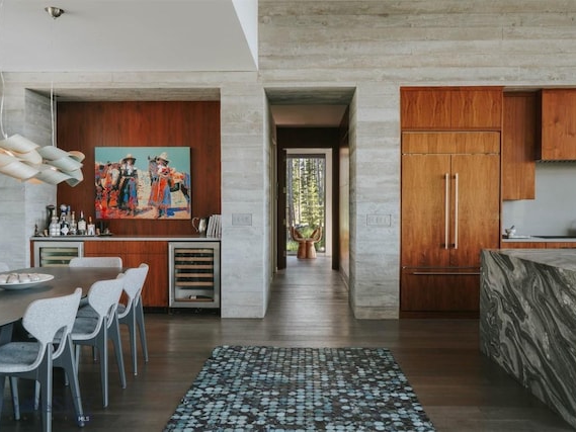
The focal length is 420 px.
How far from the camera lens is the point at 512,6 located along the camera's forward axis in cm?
465

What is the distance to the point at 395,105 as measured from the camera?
479 cm

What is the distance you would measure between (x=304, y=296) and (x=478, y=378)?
3.13 metres

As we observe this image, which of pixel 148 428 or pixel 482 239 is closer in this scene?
pixel 148 428

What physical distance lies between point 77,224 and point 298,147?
4649 millimetres

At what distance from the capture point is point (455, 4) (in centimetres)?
468

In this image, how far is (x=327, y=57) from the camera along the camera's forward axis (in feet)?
15.8

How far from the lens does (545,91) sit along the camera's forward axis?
191 inches

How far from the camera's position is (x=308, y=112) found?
23.9 ft

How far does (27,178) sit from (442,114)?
414cm

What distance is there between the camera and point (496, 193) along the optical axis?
481 centimetres

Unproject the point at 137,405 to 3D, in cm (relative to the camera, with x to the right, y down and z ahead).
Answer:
(-101, 127, 281)

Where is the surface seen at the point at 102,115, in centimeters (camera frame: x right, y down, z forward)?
(-253, -137, 574)

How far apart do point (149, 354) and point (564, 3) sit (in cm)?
576

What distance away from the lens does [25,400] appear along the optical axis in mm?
2892

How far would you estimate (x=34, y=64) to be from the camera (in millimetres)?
4709

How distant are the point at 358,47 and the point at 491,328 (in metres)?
3.30

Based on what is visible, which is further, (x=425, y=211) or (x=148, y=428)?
(x=425, y=211)

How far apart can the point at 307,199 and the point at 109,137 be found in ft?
20.4

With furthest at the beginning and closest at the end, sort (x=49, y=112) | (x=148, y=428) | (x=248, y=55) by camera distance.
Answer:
(x=49, y=112), (x=248, y=55), (x=148, y=428)

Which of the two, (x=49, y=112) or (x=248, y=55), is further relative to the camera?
(x=49, y=112)

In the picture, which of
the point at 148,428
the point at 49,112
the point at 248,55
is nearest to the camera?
the point at 148,428

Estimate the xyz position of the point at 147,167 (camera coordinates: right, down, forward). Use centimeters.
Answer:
(-191, -66, 569)
